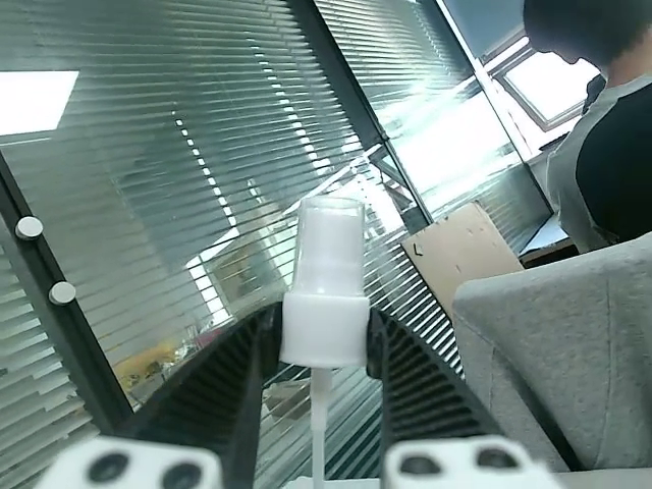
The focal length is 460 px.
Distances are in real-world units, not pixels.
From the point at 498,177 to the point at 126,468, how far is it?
5.431 ft

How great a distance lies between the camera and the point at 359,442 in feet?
2.710

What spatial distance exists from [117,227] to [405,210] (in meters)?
0.704

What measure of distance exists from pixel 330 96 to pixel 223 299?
63.6 cm

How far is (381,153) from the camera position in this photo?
1.212m

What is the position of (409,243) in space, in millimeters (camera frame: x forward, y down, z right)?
(1092, -2, 176)

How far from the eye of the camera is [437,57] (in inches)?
64.74

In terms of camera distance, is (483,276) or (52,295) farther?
(483,276)

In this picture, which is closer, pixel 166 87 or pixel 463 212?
pixel 166 87

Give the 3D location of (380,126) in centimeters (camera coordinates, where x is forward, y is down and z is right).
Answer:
(126.2, -32.5, 12.5)

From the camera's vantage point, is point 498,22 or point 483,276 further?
point 498,22

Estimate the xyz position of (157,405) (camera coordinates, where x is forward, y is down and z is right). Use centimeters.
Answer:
(8.6, 3.0, -3.3)

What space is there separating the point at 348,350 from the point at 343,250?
0.029m

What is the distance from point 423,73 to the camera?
1.534 meters

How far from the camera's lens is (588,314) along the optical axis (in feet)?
1.313

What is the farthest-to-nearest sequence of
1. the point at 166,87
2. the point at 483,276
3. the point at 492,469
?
the point at 483,276, the point at 166,87, the point at 492,469

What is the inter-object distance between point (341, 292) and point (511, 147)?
5.850 feet

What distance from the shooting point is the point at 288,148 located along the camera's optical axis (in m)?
1.009

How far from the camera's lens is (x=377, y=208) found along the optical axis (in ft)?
3.667

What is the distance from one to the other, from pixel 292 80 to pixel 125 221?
0.568 m

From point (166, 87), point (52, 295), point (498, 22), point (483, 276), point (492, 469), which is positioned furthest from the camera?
point (498, 22)

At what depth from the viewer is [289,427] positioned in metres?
0.780

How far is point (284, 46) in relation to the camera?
3.713ft
